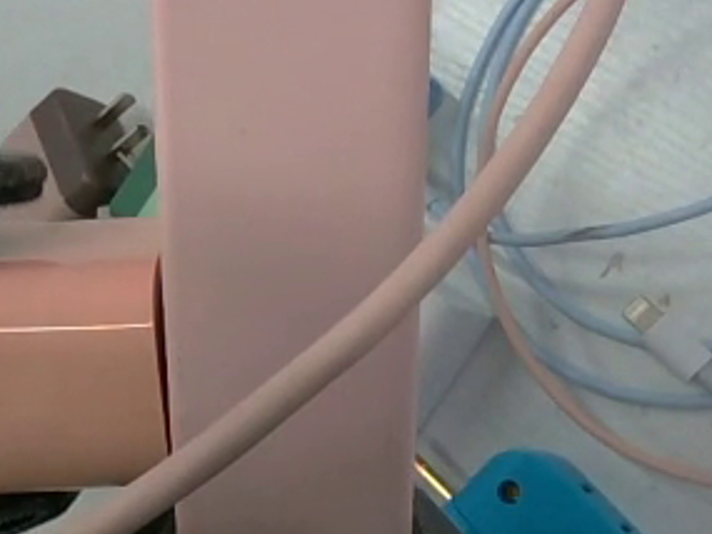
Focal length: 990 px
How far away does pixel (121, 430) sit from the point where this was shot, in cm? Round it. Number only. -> 10
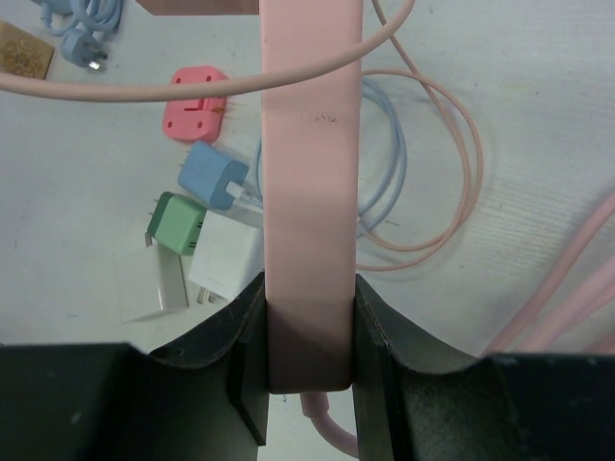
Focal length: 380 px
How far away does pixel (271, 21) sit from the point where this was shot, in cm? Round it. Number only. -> 10
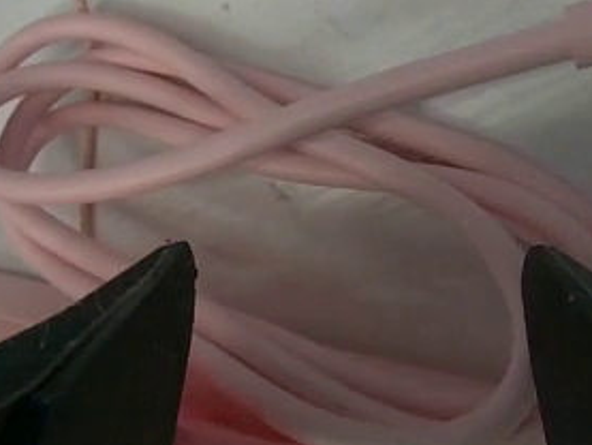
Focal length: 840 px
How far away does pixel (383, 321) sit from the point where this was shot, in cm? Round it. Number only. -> 20
